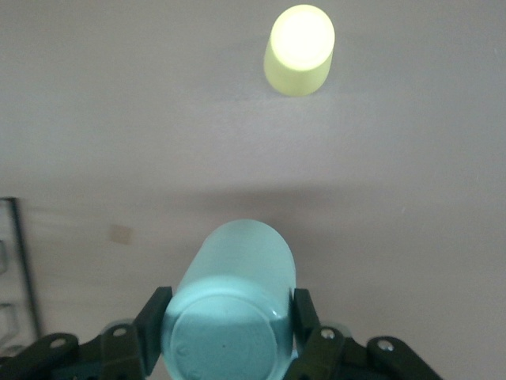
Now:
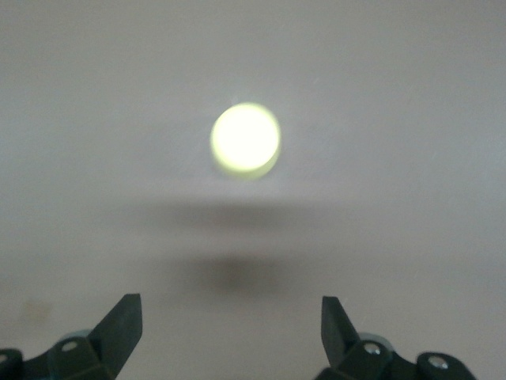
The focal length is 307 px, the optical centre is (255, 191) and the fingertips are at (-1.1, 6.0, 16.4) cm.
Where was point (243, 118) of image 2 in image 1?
[300, 17]
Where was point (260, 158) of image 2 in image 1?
[315, 58]
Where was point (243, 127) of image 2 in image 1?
[300, 26]
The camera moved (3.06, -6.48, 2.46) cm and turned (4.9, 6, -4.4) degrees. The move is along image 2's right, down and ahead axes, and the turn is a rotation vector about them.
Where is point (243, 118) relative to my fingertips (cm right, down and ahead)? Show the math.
In image 1: (300, 17)
Lens distortion: small
With the camera's turn undone = (300, 17) rotated by (-4.9, -6, 4.4) degrees = (278, 54)
Shift in y = 54 - 118 = -64 px
Pixels from centre = 54 - 191 = -137 px
Depth = (focal length · move down - pixels from centre · move ahead) / shift = (307 · (-6.48) - (-137) · 2.46) / (-64) = (-1989.36 - (-337.02)) / (-64) = -1652.34 / (-64) = 25.8 cm
Right of the camera = (x - centre x) · depth / focal length = (243 - 255) · 25.8 / 307 = -1.0 cm
Down from the camera = (y - centre y) · depth / focal length = (118 - 191) · 25.8 / 307 = -6.1 cm
From the fingertips = (right, down, depth) - fingertips = (-1.0, -6.1, 25.8) - (-1.1, 6.0, 16.4) = (0.1, -12.1, 9.4) cm
Would closing now pinch that exact spot? no
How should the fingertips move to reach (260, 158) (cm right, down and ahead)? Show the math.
In image 1: (315, 58)
Lens distortion: small
With the camera's turn undone = (315, 58) rotated by (-4.9, -6, 4.4) degrees = (289, 93)
Shift in y = 93 - 158 = -65 px
Pixels from centre = 93 - 191 = -98 px
Depth = (focal length · move down - pixels from centre · move ahead) / shift = (307 · (-6.48) - (-98) · 2.46) / (-65) = (-1989.36 - (-241.08)) / (-65) = -1748.28 / (-65) = 26.9 cm
Right of the camera = (x - centre x) · depth / focal length = (260 - 255) · 26.9 / 307 = 0.4 cm
Down from the camera = (y - centre y) · depth / focal length = (158 - 191) · 26.9 / 307 = -2.9 cm
From the fingertips = (right, down, depth) - fingertips = (0.4, -2.9, 26.9) - (-1.1, 6.0, 16.4) = (1.5, -8.9, 10.5) cm
Would closing now pinch that exact spot? no
